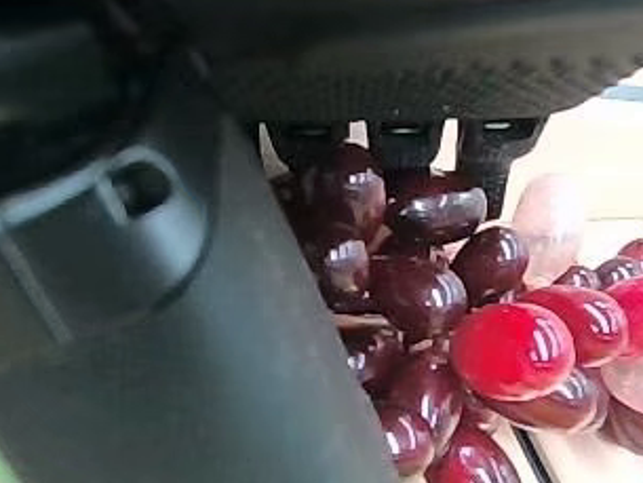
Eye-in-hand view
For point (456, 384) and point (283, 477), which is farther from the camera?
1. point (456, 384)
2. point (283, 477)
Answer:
1.
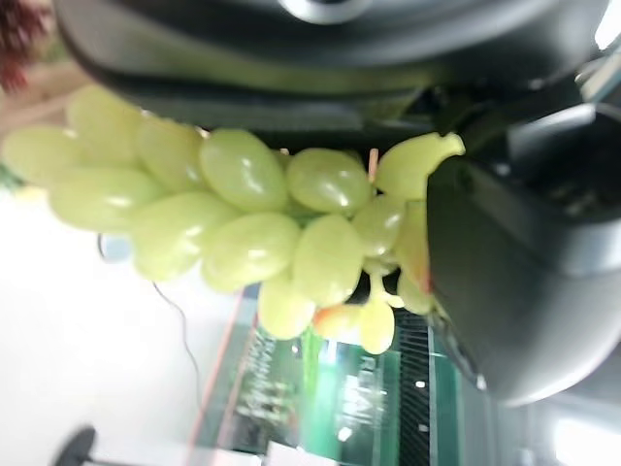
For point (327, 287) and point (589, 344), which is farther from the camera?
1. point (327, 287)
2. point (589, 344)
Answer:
1.
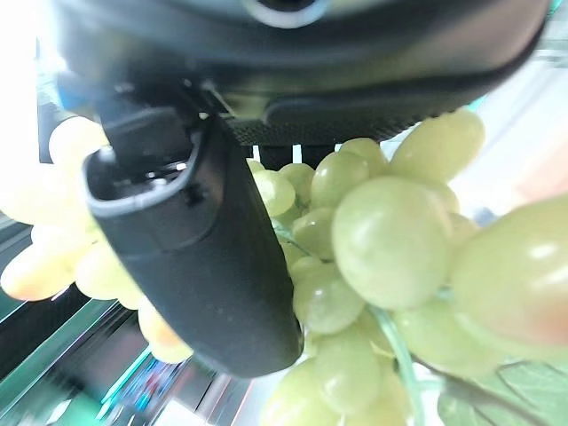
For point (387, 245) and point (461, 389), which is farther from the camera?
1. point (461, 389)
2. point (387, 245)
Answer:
1.
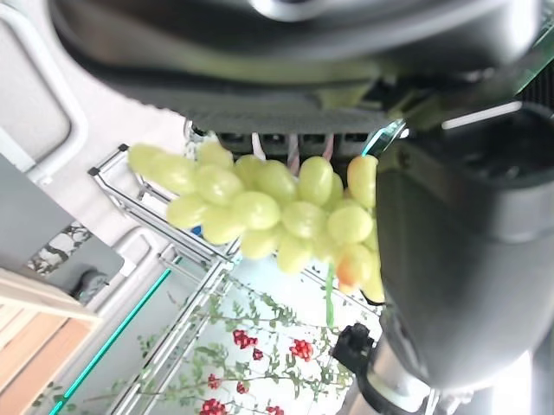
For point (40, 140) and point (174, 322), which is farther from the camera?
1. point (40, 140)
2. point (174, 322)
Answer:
2.
